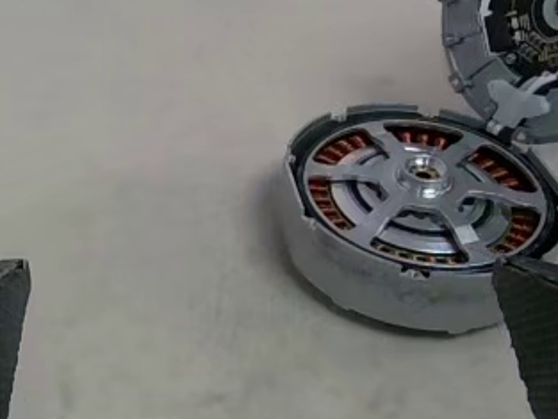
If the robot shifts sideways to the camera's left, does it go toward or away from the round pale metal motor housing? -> away from
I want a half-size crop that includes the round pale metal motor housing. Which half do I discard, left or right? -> left
